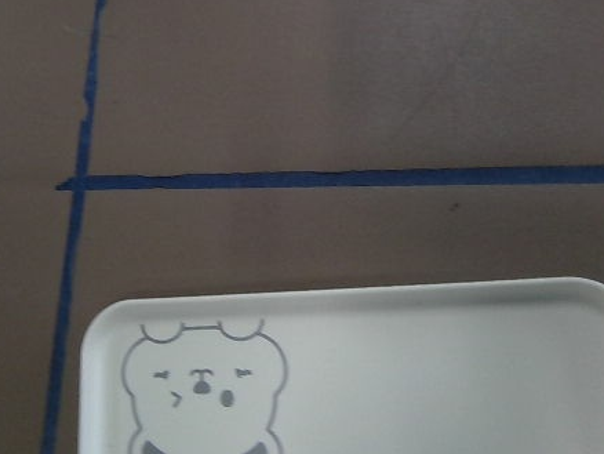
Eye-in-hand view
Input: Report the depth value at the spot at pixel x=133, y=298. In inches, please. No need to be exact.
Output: 16 in
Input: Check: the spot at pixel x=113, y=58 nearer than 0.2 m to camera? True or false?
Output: false
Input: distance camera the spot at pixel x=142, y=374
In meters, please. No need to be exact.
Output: 0.38 m
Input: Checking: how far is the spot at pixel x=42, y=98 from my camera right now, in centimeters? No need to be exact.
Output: 44 cm
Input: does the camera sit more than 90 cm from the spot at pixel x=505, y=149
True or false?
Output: false
